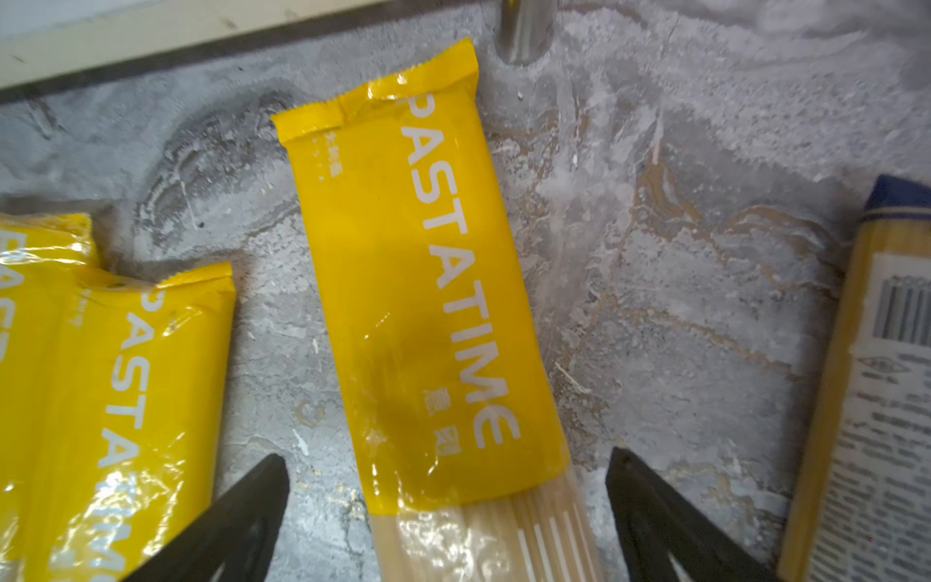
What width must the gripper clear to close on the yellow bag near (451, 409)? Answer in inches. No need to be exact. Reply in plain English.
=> The breadth of the yellow bag near (451, 409) is about 3 in.
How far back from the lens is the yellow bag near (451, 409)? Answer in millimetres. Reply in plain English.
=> The estimated depth of the yellow bag near (451, 409) from the camera is 113 mm.
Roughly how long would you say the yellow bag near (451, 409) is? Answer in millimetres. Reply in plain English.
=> The physical length of the yellow bag near (451, 409) comes to roughly 156 mm.
